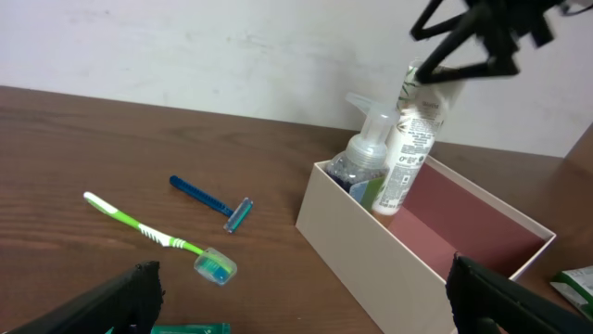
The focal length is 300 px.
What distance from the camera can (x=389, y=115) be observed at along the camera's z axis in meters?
0.290

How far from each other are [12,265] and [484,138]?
0.912 metres

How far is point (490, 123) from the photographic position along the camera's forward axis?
755 mm

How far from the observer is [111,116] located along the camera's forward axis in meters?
0.498

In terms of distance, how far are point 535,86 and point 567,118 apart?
0.598ft

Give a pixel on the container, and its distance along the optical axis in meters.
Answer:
[371,241], 0.274 meters

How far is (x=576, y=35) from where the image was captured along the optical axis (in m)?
0.660

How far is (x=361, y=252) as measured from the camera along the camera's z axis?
0.286 metres

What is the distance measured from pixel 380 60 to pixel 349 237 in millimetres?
434

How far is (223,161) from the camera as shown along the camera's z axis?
0.460m

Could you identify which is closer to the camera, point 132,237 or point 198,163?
point 132,237

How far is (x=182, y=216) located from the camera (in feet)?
1.136

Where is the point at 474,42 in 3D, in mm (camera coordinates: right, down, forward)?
(365, -261, 619)

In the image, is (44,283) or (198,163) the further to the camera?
(198,163)

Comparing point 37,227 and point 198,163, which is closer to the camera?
point 37,227

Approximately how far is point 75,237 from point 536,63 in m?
0.908

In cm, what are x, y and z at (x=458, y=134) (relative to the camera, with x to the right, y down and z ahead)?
(40.1, -8.6, 75.4)

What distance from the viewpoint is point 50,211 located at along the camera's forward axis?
12.21 inches
